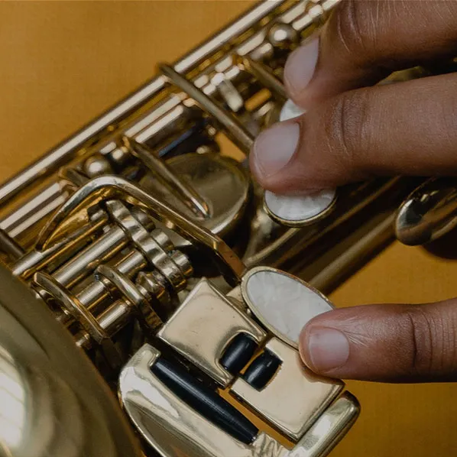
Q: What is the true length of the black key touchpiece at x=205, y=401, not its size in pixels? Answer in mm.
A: Estimated 23 mm.
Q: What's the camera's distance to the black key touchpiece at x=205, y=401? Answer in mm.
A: 170 mm, roughly.
